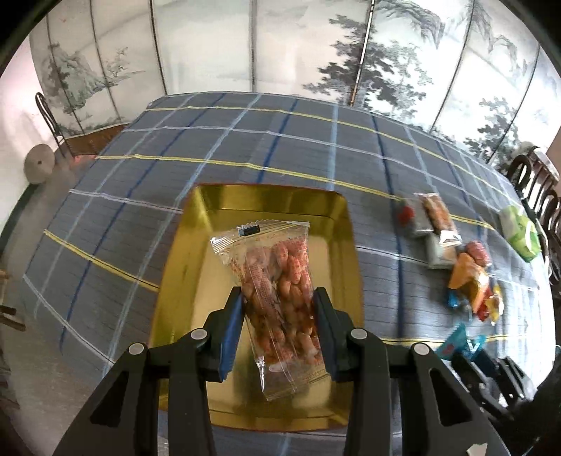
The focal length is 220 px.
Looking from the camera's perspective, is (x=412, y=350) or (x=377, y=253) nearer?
(x=412, y=350)

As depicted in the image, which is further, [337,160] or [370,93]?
[370,93]

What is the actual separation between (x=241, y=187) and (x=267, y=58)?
3.075 feet

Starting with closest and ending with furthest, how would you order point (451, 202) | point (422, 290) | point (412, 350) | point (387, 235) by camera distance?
point (412, 350) < point (422, 290) < point (387, 235) < point (451, 202)

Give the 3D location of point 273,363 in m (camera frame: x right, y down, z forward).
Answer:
(-0.003, 0.068, 0.104)

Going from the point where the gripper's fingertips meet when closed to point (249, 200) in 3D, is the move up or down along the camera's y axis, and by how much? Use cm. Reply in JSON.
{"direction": "up", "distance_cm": 8.1}

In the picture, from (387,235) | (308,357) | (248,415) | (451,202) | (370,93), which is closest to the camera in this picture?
(308,357)

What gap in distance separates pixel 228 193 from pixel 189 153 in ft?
0.589

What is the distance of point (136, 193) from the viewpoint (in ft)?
0.966

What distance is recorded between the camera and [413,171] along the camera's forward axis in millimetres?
359

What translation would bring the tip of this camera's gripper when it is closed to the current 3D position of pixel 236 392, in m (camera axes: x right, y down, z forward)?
(-0.041, 0.114, 0.037)

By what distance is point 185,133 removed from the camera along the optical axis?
15.27 inches

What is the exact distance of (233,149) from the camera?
354mm

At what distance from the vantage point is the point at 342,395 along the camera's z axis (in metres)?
0.163

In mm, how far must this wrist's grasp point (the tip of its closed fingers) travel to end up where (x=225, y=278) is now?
116

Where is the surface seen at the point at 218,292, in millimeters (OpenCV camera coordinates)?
(-66, 58, 222)

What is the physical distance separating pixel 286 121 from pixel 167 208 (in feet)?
1.007

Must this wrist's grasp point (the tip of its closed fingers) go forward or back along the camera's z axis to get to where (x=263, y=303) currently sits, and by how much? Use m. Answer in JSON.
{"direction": "back", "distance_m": 0.021}

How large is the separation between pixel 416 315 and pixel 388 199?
18.2 centimetres

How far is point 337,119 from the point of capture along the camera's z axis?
1.453 feet

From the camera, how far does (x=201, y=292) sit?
0.220 metres

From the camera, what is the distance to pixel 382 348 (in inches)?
2.49

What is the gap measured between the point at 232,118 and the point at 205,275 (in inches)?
14.35

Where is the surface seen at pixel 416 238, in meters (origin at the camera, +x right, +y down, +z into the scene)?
(0.199, 0.000, 0.271)

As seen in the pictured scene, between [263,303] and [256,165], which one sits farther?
[256,165]

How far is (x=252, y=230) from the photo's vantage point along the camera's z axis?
123 mm

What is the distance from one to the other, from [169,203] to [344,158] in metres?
0.302
